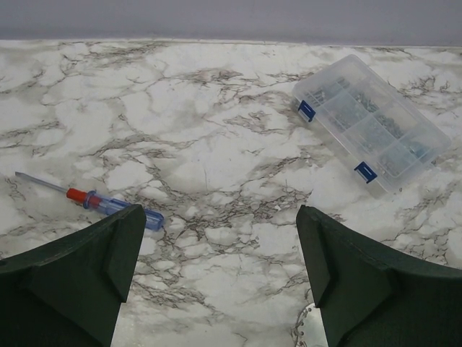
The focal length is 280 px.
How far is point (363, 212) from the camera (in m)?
0.383
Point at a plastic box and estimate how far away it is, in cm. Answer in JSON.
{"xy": [372, 123], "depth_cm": 39.7}
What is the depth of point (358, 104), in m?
0.409
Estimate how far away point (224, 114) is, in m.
0.429
